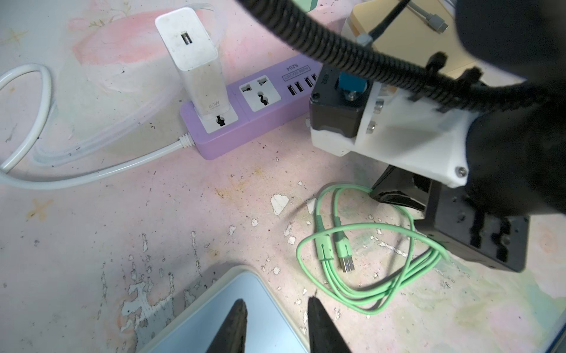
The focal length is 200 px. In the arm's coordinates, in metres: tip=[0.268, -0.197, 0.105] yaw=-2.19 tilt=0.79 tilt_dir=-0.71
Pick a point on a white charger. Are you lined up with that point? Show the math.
White charger: pixel (196, 61)
Where the gripper would land if lowered vertically: (267, 280)
Error right in the image ~ -0.059 m
Error up in the image ~ 0.148 m
Image right, in the arm's axes = (cos(yaw), sin(yaw)) = (cos(-2.19), sin(-2.19)) = (-0.580, -0.814)
Image up, in the arm's axes = (-sin(yaw), cos(yaw)) = (0.814, -0.580)
Move = error right * image right + error up * image up = -0.059 * (-0.580, -0.814) + 0.148 * (0.814, -0.580) = (0.155, -0.038) m
Goal = tip + move = (0.268, -0.197) + (0.155, -0.038) = (0.423, -0.235) m
Distance to move = sqrt(0.155**2 + (-0.038)**2) = 0.160 m
Lined up (within 0.02 m)? 0.160 >= 0.02, so no
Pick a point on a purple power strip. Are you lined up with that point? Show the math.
Purple power strip: pixel (244, 122)
Where the gripper would land if lowered vertically: (267, 280)
Error right in the image ~ -0.026 m
Error up in the image ~ 0.136 m
Image right, in the arm's axes = (cos(yaw), sin(yaw)) = (cos(-2.19), sin(-2.19)) = (-0.580, -0.814)
Image up, in the arm's axes = (-sin(yaw), cos(yaw)) = (0.814, -0.580)
Move = error right * image right + error up * image up = -0.026 * (-0.580, -0.814) + 0.136 * (0.814, -0.580) = (0.126, -0.058) m
Goal = tip + move = (0.268, -0.197) + (0.126, -0.058) = (0.394, -0.255) m
Distance to move = sqrt(0.126**2 + (-0.058)**2) = 0.139 m
Lined up (within 0.02 m)? 0.139 >= 0.02, so no
